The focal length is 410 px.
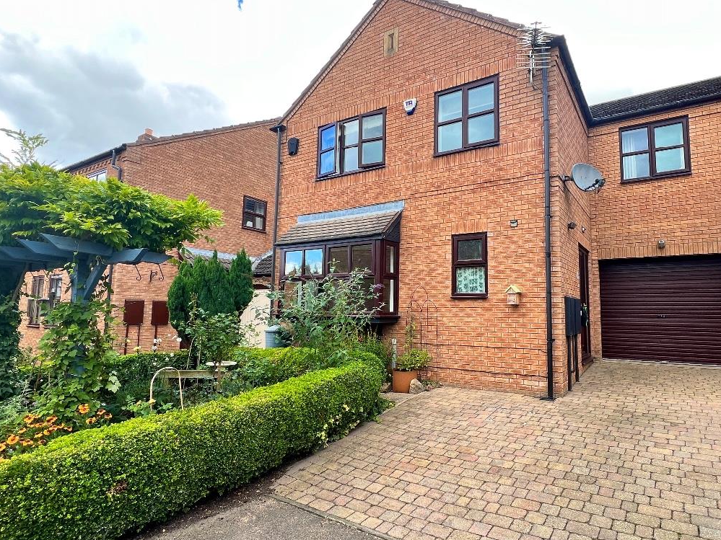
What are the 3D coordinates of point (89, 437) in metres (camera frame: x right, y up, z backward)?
(-2.22, -1.41, -3.76)

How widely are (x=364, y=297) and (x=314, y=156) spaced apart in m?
5.03

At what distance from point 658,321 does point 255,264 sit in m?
14.7

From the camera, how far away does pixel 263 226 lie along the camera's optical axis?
20814mm

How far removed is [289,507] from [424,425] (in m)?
2.46

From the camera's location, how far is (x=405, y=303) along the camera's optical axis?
8910 millimetres

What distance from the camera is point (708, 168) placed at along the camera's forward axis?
29.0 feet

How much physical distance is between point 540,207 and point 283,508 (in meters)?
6.37

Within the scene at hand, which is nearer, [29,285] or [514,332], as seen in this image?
[514,332]

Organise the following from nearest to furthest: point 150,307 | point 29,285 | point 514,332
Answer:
point 514,332
point 150,307
point 29,285

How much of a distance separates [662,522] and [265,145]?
2069cm

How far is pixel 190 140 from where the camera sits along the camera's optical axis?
58.6 ft

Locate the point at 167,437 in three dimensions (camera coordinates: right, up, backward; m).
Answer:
(-1.66, -1.48, -3.87)

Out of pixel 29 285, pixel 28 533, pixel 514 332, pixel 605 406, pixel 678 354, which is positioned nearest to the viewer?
pixel 28 533

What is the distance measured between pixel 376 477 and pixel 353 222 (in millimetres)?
6376

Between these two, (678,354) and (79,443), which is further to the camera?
(678,354)

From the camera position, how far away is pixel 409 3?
9866 mm

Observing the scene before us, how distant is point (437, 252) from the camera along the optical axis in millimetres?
8607

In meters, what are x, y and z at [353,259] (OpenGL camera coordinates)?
(-0.07, 0.23, -9.16)

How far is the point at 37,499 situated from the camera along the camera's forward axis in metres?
3.19

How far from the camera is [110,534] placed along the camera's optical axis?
345cm

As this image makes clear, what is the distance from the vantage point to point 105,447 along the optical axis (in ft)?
11.6
